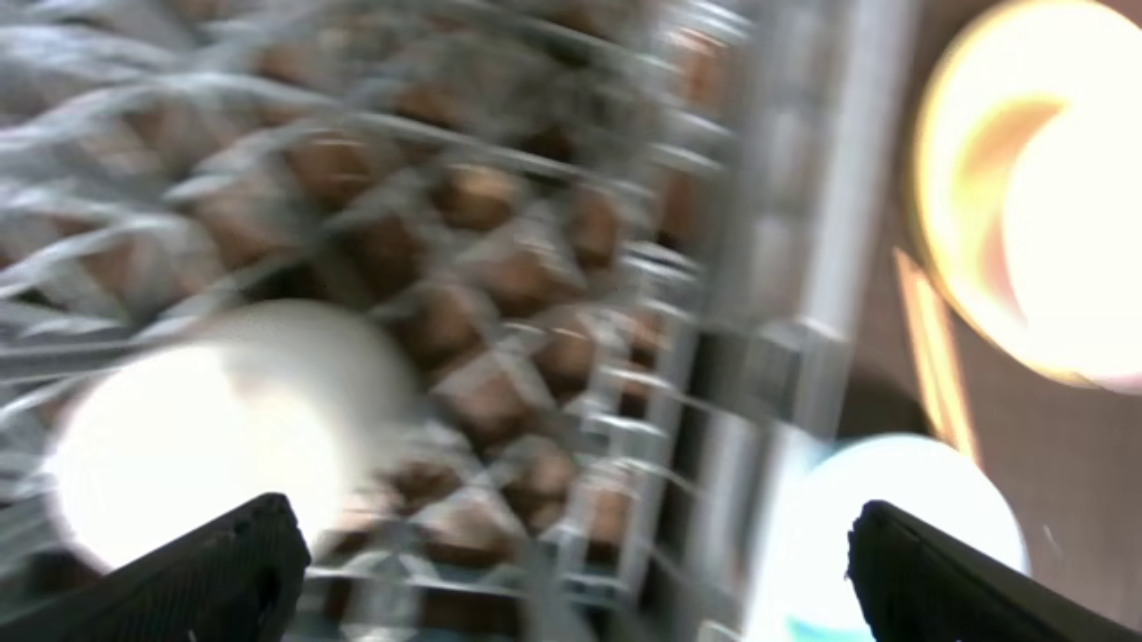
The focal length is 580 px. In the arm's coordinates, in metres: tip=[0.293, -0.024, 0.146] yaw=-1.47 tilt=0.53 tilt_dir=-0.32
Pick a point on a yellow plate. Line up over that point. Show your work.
Yellow plate: at (1044, 54)
Where the gripper would land: (487, 410)
Offset right in the image ≈ 0.272 m
Offset up in the image ≈ 0.175 m
Image right, in the arm's axes = (cos(yaw), sin(yaw)) = (cos(-1.47), sin(-1.47)) = (0.101, -0.995)
Image up, in the arm's axes = (-sin(yaw), cos(yaw)) = (0.995, 0.101)
Move = offset right × image right + offset up × image up = 0.272 × (0.101, -0.995) + 0.175 × (0.995, 0.101) = (0.202, -0.253) m
Target = tip + move = (0.293, -0.024) + (0.202, -0.253) = (0.495, -0.277) m
Length of the move = √(0.202² + (-0.253)²) = 0.324 m
Lined up already (within 0.02 m)? 0.324 ≥ 0.02, so no
